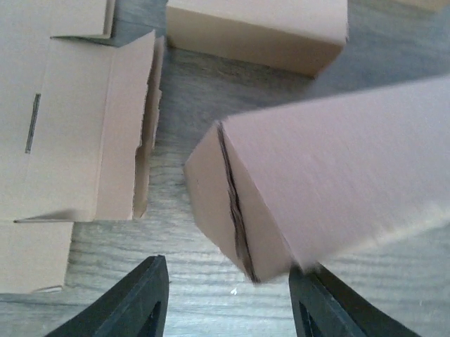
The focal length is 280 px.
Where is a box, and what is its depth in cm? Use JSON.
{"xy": [79, 123], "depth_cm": 26.5}
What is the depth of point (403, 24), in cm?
38.0
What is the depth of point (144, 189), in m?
0.233
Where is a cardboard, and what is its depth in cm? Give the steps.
Location: (297, 36)
Opposite edges: (168, 38), (346, 38)
Size in the image = 346 - 168 = 178 px
True size ≈ 18.3 cm
Depth = focal length * true size / size in the image = 280 * 18.3 / 178 = 28.8 cm
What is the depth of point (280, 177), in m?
0.099
